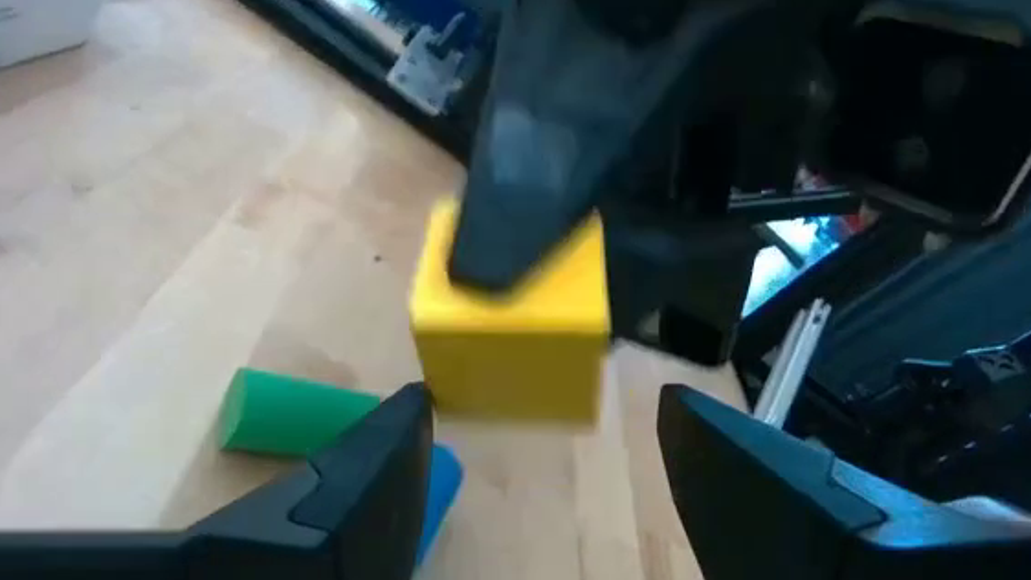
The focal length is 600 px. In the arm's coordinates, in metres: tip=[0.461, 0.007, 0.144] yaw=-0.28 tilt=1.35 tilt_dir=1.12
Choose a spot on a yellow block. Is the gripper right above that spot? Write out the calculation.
Yellow block: pixel (512, 347)
Going straight down, the gripper lands at: (542, 418)
Gap right in the image ≈ -0.019 m
Gap up in the image ≈ -0.006 m (measured parallel to the ground, though from here the point appears above the landing spot)
Image right, in the arm's axes = (cos(yaw), sin(yaw)) = (cos(-0.28), sin(-0.28)) = (0.961, -0.276)
Image up, in the arm's axes = (-sin(yaw), cos(yaw)) = (0.276, 0.961)
Move = gap right * image right + gap up * image up = -0.019 * (0.961, -0.276) + (-0.006) * (0.276, 0.961) = (-0.020, -0.001) m
Target = tip + move = (0.461, 0.007) + (-0.020, -0.001) = (0.441, 0.006) m
Length of the move = sqrt((-0.020)^2 + (-0.001)^2) = 0.02002 m
Lined up (within 0.02 m)? 0.02002 >= 0.02, so no
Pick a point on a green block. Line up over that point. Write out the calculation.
Green block: pixel (288, 415)
Going straight down, the gripper lands at: (542, 418)
Gap right in the image ≈ -0.020 m
Gap up in the image ≈ 0.079 m
Image right, in the arm's axes = (cos(yaw), sin(yaw)) = (cos(-0.28), sin(-0.28)) = (0.961, -0.276)
Image up, in the arm's axes = (-sin(yaw), cos(yaw)) = (0.276, 0.961)
Move = gap right * image right + gap up * image up = -0.020 * (0.961, -0.276) + 0.079 * (0.276, 0.961) = (0.003, 0.081) m
Target = tip + move = (0.461, 0.007) + (0.003, 0.081) = (0.464, 0.088) m
Length of the move = sqrt(0.003^2 + 0.081^2) = 0.081 m
Lined up to begin with (within 0.02 m)? 0.081 >= 0.02, so no
